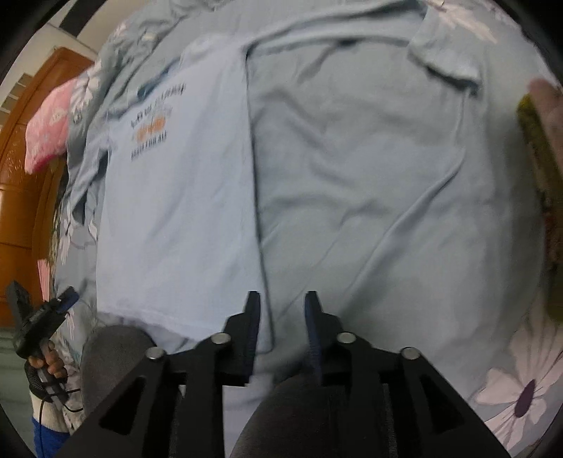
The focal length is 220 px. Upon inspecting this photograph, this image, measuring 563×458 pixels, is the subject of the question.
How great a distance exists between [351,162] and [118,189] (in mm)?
331

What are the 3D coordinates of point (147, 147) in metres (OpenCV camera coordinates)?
(-0.189, -0.134, 0.245)

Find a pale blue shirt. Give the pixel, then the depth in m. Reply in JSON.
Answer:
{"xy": [183, 197], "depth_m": 0.205}

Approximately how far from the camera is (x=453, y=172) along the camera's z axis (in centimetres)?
11.8

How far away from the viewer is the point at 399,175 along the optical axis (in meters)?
0.136

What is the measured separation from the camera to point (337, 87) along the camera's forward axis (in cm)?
14.6

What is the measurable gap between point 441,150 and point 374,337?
0.486 ft

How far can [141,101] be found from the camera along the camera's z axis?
11.38 inches

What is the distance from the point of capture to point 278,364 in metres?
0.154

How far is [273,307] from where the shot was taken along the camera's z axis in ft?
0.530

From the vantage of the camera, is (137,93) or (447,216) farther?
(137,93)

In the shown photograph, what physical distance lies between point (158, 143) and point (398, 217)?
0.945ft

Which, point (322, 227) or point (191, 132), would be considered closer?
point (322, 227)

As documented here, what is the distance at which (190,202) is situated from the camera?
0.200 meters

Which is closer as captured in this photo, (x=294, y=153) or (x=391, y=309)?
(x=391, y=309)

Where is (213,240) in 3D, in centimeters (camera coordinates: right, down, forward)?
(-5.8, -0.1, 18.5)

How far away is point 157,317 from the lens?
204mm

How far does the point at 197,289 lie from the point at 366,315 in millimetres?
144
